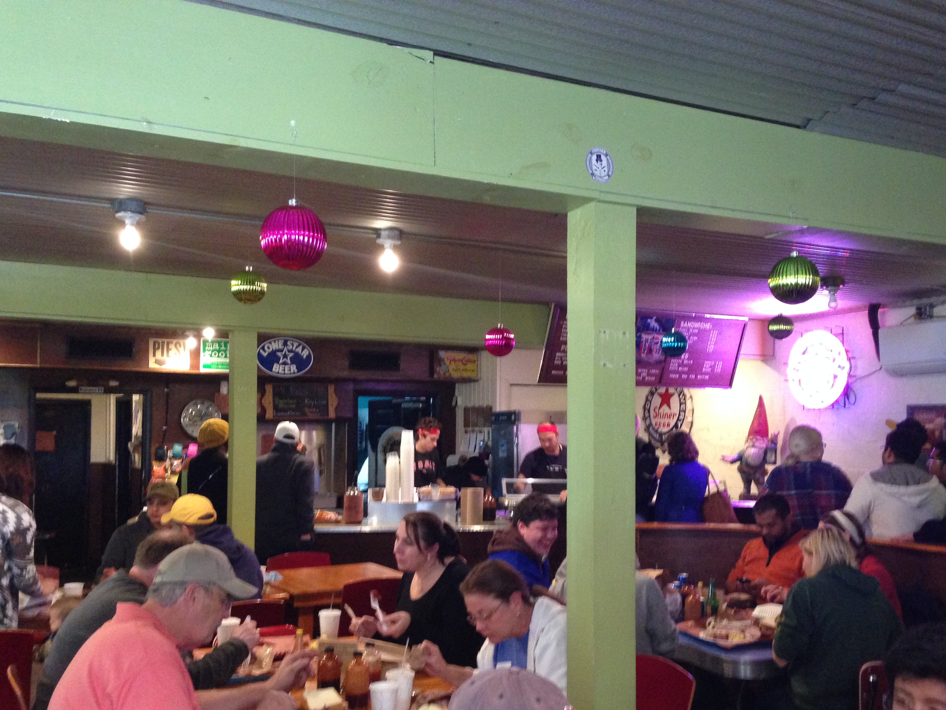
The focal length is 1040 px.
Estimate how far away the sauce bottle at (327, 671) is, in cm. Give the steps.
Edges: (330, 646), (328, 687)
Physical size ≈ 13.4 cm
Size in pixels = sqrt((330 - 328)^2 + (687 - 646)^2) = 41 px
Distance = focal length * physical size / size in pixels = 1040 * 13.4 / 41 = 339.9 cm
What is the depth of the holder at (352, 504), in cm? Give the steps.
Edges: (353, 486), (353, 523)
Physical size ≈ 24.2 cm
Size in pixels = 523 - 486 = 37 px
Distance = focal length * physical size / size in pixels = 1040 * 24.2 / 37 = 680.2 cm
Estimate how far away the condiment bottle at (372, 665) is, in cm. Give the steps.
Edges: (367, 642), (376, 681)
Physical size ≈ 13.8 cm
Size in pixels = sqrt((376 - 367)^2 + (681 - 642)^2) = 40 px
Distance = focal length * physical size / size in pixels = 1040 * 13.8 / 40 = 358.8 cm
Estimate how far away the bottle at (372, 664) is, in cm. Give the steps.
Edges: (367, 642), (376, 681)
Physical size ≈ 13.8 cm
Size in pixels = sqrt((376 - 367)^2 + (681 - 642)^2) = 40 px
Distance = focal length * physical size / size in pixels = 1040 * 13.8 / 40 = 358.8 cm
